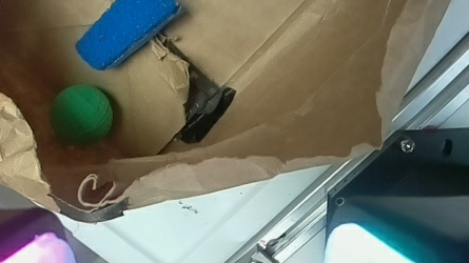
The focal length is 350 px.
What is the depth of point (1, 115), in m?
0.149
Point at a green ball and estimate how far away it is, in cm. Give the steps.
Pixel: (81, 114)
Edges: (51, 115), (112, 115)
Size in the image = 112 - 51 = 61 px
Physical size ≈ 3.8 cm
Depth = focal length × physical size / size in the image = 350 × 3.8 / 61 = 21.8 cm
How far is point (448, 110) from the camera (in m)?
0.224
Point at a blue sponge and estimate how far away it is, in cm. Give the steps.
Pixel: (135, 18)
Edges: (109, 8), (143, 44)
Size in the image = √((143 - 109)² + (44 - 8)²) = 50 px
Physical size ≈ 2.9 cm
Depth = focal length × physical size / size in the image = 350 × 2.9 / 50 = 20.3 cm
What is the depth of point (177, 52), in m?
0.228
